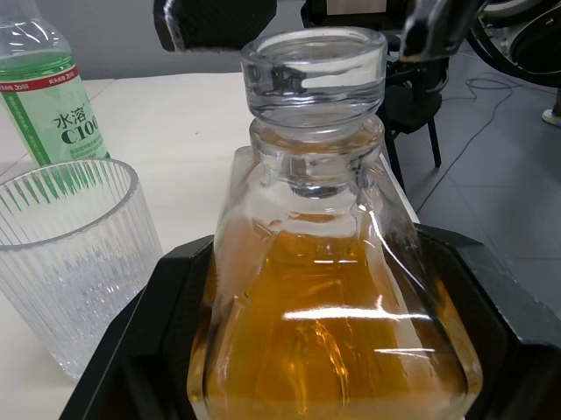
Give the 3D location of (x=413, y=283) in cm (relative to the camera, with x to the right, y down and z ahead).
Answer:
(2.7, 1.6, 7.1)

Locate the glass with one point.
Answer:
(65, 254)

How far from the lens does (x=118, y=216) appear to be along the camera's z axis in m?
0.137

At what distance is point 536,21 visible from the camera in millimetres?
233

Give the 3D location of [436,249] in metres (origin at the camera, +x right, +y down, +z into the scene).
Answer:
(0.035, 0.010, 0.077)

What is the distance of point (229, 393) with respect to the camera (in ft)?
0.203

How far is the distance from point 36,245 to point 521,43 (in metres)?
0.311

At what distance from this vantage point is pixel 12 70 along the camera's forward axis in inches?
9.76

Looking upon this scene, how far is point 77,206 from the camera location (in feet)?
0.577

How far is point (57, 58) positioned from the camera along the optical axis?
265 millimetres

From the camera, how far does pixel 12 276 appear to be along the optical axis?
0.125 metres

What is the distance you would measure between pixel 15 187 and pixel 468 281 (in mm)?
186

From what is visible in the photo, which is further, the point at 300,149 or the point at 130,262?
the point at 130,262

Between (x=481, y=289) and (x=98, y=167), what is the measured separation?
170 mm

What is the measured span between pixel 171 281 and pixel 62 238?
0.078 m

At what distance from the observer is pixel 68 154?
0.939 feet
